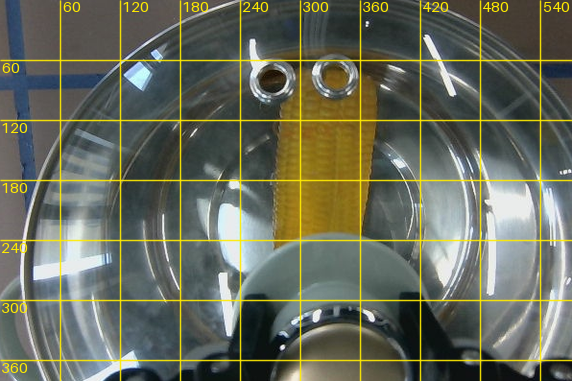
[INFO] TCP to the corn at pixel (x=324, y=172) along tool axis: 0.065 m.
